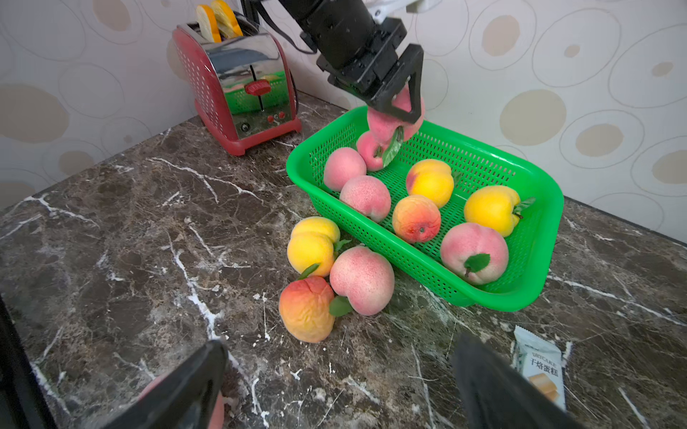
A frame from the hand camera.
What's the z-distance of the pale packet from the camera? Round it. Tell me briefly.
I'd estimate 0.29 m.
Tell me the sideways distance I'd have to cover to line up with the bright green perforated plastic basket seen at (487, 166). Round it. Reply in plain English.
For the bright green perforated plastic basket seen at (487, 166): 0.25 m right.
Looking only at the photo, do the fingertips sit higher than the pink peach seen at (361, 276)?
No.
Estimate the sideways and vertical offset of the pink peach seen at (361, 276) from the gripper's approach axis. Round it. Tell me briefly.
Move 0.02 m right and 0.10 m down.
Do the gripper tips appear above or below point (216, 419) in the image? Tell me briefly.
In the image, the gripper tips are above point (216, 419).
